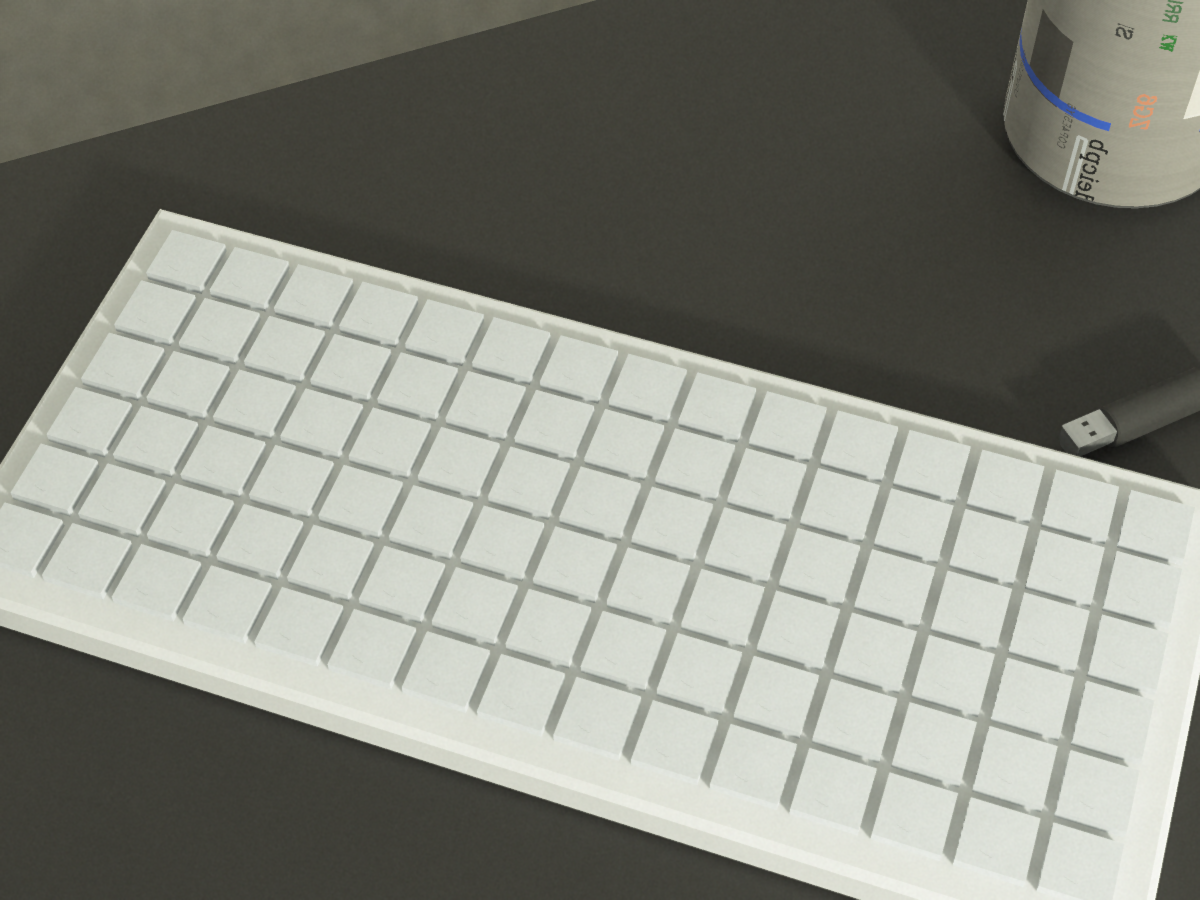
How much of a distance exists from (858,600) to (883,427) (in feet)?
0.172

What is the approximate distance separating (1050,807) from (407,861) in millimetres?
148

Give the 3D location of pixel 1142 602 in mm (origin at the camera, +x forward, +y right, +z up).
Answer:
(481, 131, -37)

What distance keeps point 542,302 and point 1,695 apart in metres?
0.179

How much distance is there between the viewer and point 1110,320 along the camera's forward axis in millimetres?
552

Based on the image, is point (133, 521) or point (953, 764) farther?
point (133, 521)

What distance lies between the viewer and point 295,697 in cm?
47.2

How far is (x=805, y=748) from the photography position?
46.3 centimetres

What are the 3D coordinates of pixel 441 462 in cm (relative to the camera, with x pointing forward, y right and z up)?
(50.6, -4.0, -0.3)

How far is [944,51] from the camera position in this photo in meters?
0.612

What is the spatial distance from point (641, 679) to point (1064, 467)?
4.92 inches

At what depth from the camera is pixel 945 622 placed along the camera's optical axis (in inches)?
18.83

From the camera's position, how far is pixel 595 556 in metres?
0.489

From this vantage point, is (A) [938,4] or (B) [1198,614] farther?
(A) [938,4]

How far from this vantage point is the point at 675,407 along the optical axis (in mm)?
519

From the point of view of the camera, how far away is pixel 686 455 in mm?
506

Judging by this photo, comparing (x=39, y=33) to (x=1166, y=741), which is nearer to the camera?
(x=1166, y=741)
